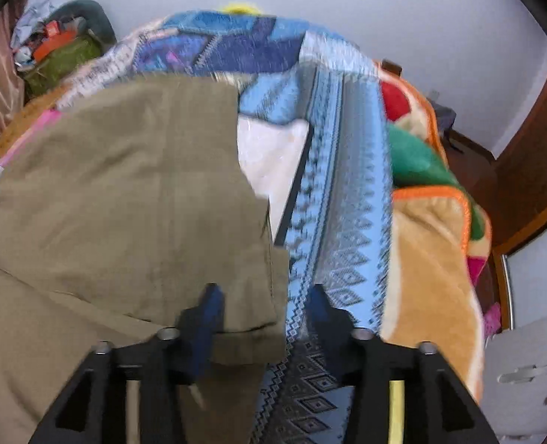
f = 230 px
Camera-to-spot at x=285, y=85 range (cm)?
25.8

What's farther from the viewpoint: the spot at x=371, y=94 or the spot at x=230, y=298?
spot at x=371, y=94

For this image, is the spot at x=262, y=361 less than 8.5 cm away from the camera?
no

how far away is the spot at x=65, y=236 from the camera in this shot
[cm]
9.9

